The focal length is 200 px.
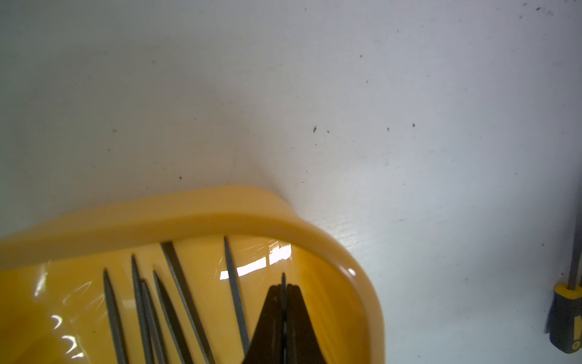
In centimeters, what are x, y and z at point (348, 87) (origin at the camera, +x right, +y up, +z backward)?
(3.3, 4.7, -11.1)

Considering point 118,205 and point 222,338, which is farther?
point 222,338

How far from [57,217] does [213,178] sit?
0.254ft

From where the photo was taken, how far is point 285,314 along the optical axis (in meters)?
0.08

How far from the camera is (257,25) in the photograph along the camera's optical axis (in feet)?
0.32

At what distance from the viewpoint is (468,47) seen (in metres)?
0.12

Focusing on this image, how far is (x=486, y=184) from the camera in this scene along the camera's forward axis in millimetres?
143

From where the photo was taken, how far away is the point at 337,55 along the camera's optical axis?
0.11 meters

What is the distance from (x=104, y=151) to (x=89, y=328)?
3.77 inches

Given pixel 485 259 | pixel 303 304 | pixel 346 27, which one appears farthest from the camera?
pixel 485 259

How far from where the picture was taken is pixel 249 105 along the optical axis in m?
0.10

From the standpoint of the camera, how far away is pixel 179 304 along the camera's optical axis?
0.398ft

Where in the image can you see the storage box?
[188, 220]

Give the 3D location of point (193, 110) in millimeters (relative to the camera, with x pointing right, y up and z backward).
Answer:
(-47, 32, -101)

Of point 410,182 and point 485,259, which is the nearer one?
point 410,182

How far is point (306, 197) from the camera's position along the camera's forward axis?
12.2 centimetres

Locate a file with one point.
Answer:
(283, 278)

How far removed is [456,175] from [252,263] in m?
0.14

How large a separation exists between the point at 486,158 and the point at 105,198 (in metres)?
0.23
